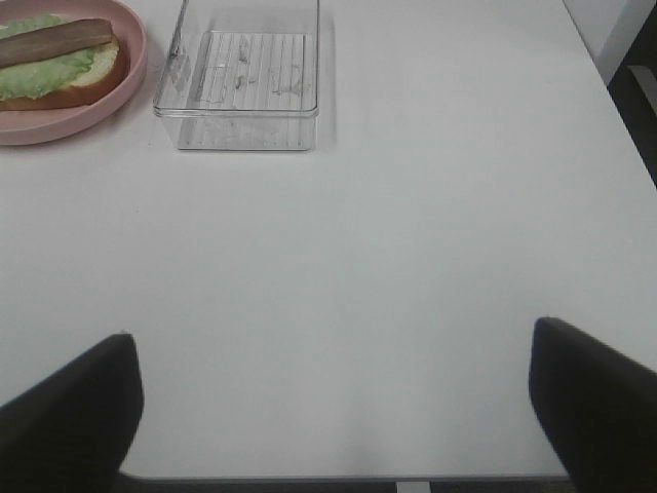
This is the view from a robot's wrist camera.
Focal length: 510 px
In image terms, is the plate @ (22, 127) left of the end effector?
Yes
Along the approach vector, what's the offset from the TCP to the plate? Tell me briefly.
Approximately 33.0cm.
